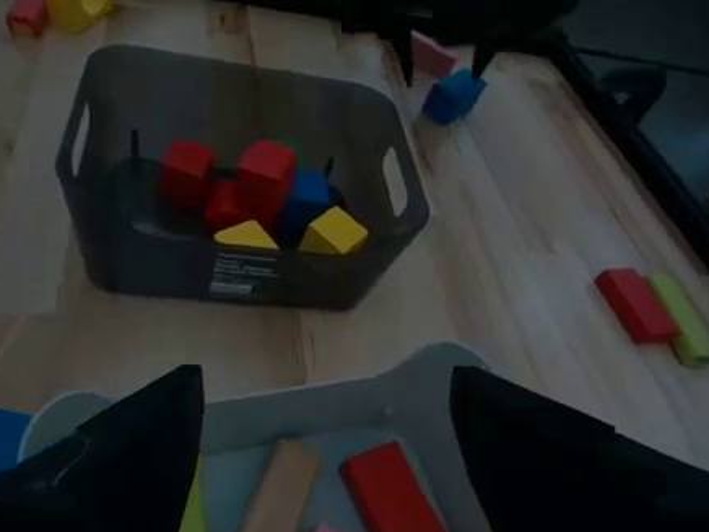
What horizontal direction, left or right, takes the green cube seen at (696, 350) to the blue cube seen at (456, 95) in this picture? Format: JSON
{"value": "left"}
Would the blue cube seen at (456, 95) turn out narrow enough for fingers spreading to 100 mm? Format: JSON
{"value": true}
The blue cube seen at (456, 95) won't move. To reach it, does the green cube seen at (696, 350) go up or down in the image? Format: JSON
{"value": "up"}
